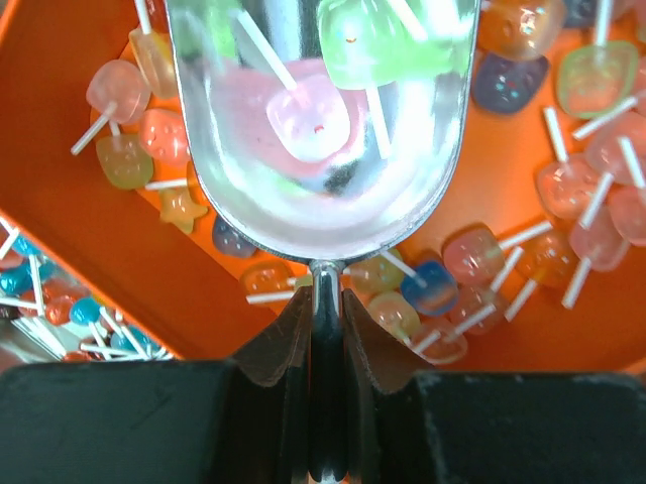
Q: Give the depth of the metal scoop near (323, 151) relative to the camera.
A: about 0.094 metres
Q: What depth does the camera see the pink candy near (302, 116) at?
A: about 0.092 metres
Q: Does the spot at (108, 241) sit beyond the 0.068 metres mark from the camera? Return a boolean.
A: true
Q: Range to the green candy near (373, 40)?
A: about 0.086 metres
Q: How much distance separates the camera from the spot at (317, 461)?
A: about 0.098 metres
